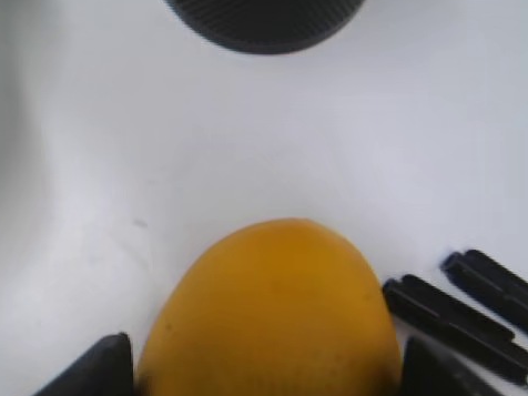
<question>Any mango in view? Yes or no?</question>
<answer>Yes.</answer>
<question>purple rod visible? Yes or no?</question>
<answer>No.</answer>
